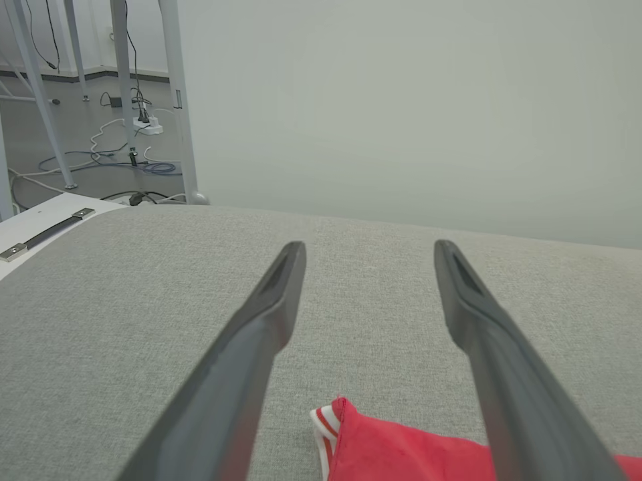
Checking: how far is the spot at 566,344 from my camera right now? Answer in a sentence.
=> The spot at 566,344 sits about 28.4 cm away.
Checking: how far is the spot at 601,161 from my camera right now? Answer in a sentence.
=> The spot at 601,161 sits about 58.5 cm away.
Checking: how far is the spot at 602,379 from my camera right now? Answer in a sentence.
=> The spot at 602,379 sits about 25.4 cm away.
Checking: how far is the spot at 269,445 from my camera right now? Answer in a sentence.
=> The spot at 269,445 sits about 21.5 cm away.
